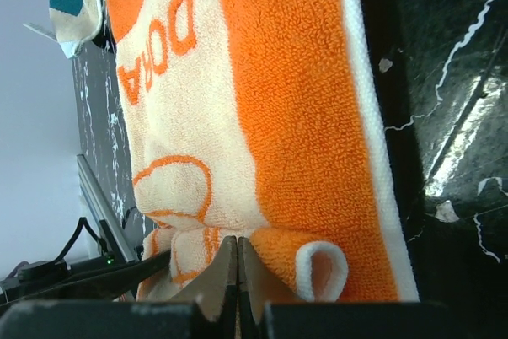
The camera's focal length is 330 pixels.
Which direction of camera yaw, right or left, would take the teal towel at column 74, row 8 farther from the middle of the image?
right
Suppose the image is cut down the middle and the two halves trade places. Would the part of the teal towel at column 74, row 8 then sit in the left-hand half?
no
